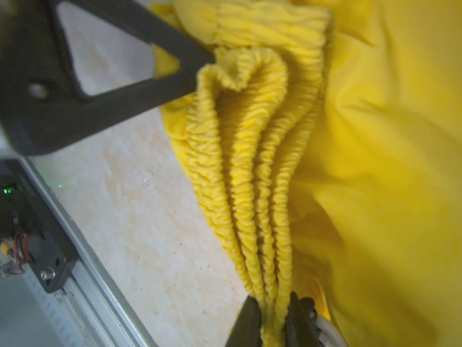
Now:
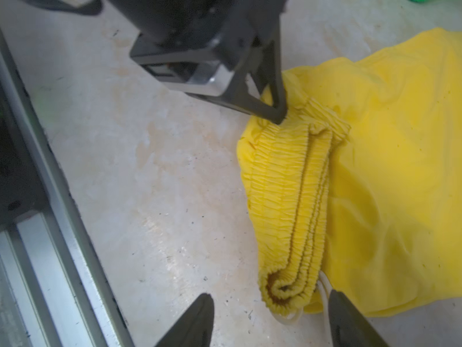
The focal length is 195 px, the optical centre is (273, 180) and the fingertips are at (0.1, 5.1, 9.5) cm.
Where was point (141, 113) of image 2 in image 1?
[94, 141]
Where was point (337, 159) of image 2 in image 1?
[332, 102]
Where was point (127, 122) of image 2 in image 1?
[89, 157]
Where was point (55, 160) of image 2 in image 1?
[67, 214]
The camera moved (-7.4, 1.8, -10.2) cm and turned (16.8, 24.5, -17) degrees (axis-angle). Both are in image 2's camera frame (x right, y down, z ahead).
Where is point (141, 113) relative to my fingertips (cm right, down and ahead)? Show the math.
In image 1: (94, 141)
Lens distortion: small
Corrected for the turn = (94, 141) rotated by (-16.8, -24.5, 17) degrees = (-112, 90)
Parallax in x = -112 - 141 = -253 px
Pixels from centre = -112 - 273 = -385 px
Depth = (focal length * move right - pixels from centre * move ahead) / parallax = (195 * (-7.4) - (-385) * (-10.2)) / (-253) = (-1443 - 3927) / (-253) = -5370 / (-253) = 21.2 cm
Right of the camera ≈ -14.4 cm
Down from the camera ≈ -6.8 cm
From the fingertips = (right, down, depth) - fingertips = (-14.4, -6.8, 21.2) - (0.1, 5.1, 9.5) = (-14.5, -11.9, 11.7) cm
Would the fingertips close on that exact spot? no
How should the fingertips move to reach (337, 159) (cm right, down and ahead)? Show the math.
In image 1: (332, 102)
Lens distortion: small
Corrected for the turn = (332, 102) rotated by (-16.8, -24.5, 17) degrees = (256, 171)
Parallax in x = 256 - 337 = -81 px
Pixels from centre = 256 - 273 = -17 px
Depth = (focal length * move right - pixels from centre * move ahead) / parallax = (195 * (-7.4) - (-17) * (-10.2)) / (-81) = (-1443 - 173.4) / (-81) = -1616.4 / (-81) = 20.0 cm
Right of the camera ≈ 6.6 cm
Down from the camera ≈ -2.0 cm
From the fingertips = (right, down, depth) - fingertips = (6.6, -2.0, 20.0) - (0.1, 5.1, 9.5) = (6.5, -7.1, 10.5) cm
Would the fingertips close on that exact spot? no
